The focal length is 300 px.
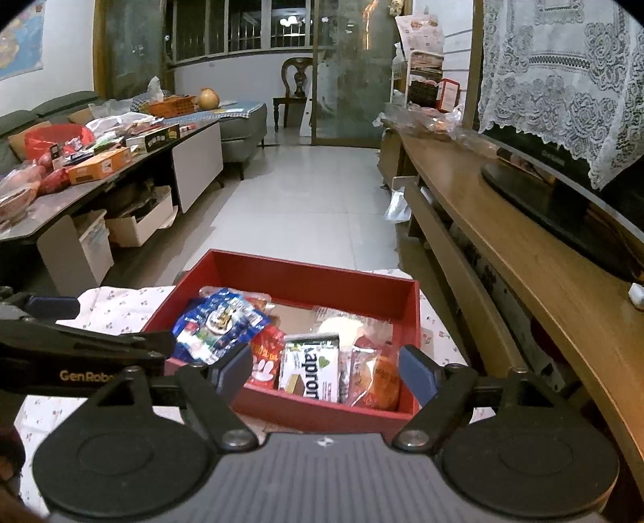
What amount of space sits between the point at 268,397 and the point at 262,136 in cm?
220.1

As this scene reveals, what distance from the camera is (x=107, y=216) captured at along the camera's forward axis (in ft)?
2.445

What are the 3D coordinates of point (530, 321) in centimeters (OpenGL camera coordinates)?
(27.0, -5.3, -32.6)

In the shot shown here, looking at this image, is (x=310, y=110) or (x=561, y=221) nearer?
(x=561, y=221)

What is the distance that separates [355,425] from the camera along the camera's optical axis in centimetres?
23.2

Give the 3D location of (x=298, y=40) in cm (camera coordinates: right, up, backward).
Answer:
(-31.6, 291.6, -277.1)

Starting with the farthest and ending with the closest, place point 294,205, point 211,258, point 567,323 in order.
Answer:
point 294,205
point 211,258
point 567,323

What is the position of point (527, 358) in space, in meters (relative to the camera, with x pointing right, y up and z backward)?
(0.253, -0.097, -0.306)

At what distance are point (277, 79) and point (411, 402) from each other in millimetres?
3832

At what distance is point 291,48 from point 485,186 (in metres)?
3.529

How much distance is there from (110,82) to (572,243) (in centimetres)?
360.3

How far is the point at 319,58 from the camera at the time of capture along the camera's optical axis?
6.890ft

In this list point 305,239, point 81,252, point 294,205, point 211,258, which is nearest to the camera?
point 211,258

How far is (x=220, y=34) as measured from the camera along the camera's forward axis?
2671 mm

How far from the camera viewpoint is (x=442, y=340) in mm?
389

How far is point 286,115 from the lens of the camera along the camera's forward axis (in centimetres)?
299.3

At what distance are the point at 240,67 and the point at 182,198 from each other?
9.847 ft

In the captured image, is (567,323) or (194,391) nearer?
(194,391)

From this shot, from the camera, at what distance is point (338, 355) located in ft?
0.975

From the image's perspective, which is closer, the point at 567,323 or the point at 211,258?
the point at 567,323

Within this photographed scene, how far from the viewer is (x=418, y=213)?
2.278ft

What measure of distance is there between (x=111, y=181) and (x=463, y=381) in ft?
2.715

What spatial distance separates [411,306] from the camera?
0.343m
